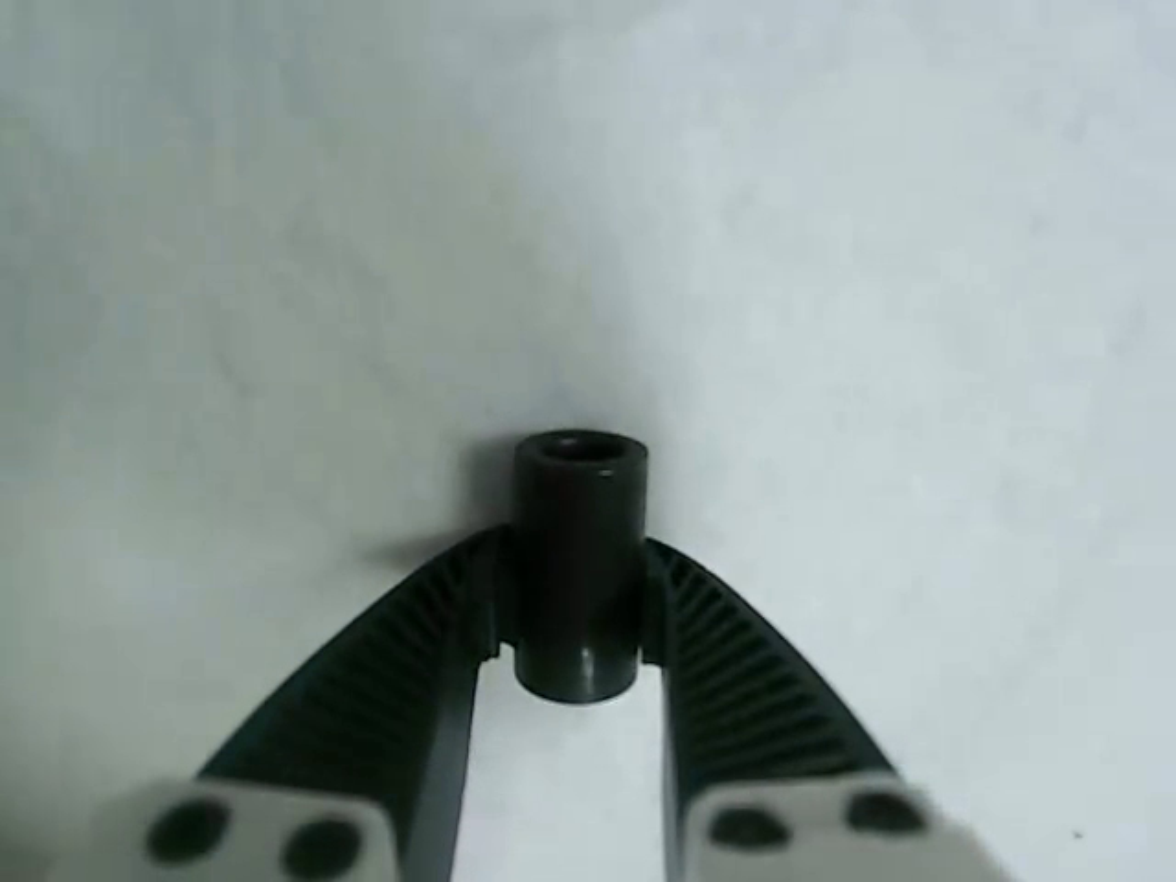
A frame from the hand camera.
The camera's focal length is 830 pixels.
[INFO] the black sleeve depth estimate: 4.6 inches
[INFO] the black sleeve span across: 0.8 inches
